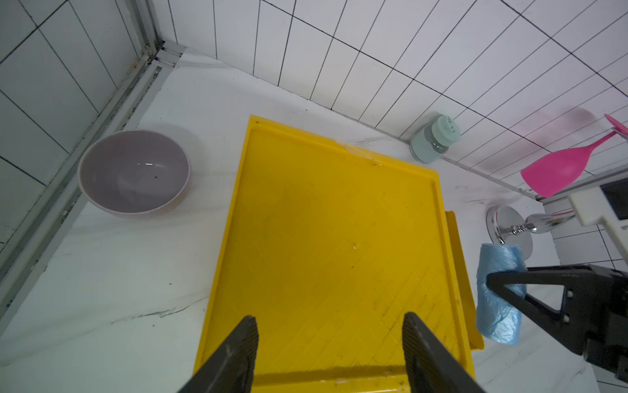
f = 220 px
The z-distance from the camera to the blue roll at <496, 300> is 0.243 meters.
The picture puts the spot at pixel <328, 361> at a depth of 0.142 meters.
The offset in depth of the spot at pixel <355, 48> relative to the spot at pixel <427, 251> is 0.226 meters.
Seen from the camera, the spot at pixel <287, 338> lies at a depth of 0.138 meters.
The picture puts the spot at pixel <206, 101> at a depth of 0.413 meters.
